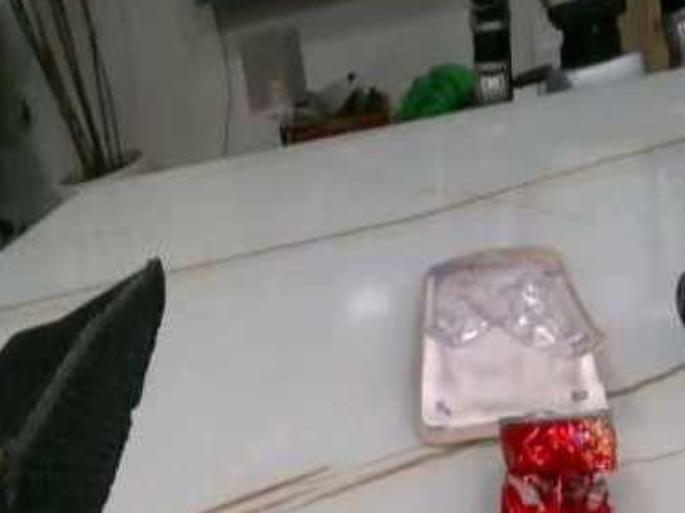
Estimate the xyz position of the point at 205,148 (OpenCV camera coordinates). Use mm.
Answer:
(-582, -343, 2518)

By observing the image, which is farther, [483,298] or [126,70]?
[126,70]

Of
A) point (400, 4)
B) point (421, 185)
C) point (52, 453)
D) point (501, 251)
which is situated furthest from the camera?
point (400, 4)

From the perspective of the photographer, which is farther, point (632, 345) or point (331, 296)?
point (331, 296)

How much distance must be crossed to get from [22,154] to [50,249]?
2201 millimetres

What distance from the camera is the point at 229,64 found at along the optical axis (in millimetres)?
2406

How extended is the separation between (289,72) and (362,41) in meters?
0.56

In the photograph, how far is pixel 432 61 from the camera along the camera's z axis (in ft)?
7.63

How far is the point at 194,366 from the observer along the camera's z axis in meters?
0.46

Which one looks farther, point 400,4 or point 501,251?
point 400,4

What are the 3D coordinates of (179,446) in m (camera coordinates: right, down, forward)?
(-0.107, 0.092, 0.387)

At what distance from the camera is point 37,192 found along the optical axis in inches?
106.90

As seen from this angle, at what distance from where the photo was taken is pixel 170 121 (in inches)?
99.05

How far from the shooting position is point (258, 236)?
64.4cm

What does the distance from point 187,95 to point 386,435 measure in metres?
2.30

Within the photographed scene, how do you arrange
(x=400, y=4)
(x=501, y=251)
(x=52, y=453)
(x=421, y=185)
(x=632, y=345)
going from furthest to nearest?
(x=400, y=4), (x=421, y=185), (x=501, y=251), (x=632, y=345), (x=52, y=453)

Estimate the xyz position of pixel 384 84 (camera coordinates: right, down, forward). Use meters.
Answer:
(0.163, -0.514, 2.366)

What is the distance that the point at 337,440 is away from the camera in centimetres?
35.7

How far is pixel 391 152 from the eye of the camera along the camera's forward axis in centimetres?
77.0

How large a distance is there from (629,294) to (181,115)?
2.32 m

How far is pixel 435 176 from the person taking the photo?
0.67 meters

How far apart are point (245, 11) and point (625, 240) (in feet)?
6.90

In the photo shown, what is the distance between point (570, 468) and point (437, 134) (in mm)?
562
